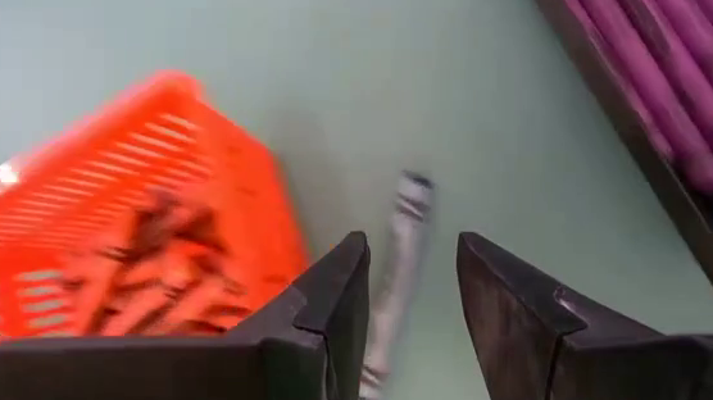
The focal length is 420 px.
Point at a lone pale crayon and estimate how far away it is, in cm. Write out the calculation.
Pixel: (402, 223)
Endpoints: (381, 288), (415, 295)
Size in the image = √((415 − 381)² + (295 − 288)²) = 35 px
Physical size ≈ 1.4 cm
Distance from the camera = focal length × physical size / size in the image = 420 × 1.4 / 35 = 16.8 cm
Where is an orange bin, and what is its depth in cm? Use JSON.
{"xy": [113, 203], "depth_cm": 18.7}
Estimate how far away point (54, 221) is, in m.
0.18
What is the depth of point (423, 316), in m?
0.16
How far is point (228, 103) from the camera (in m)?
0.20
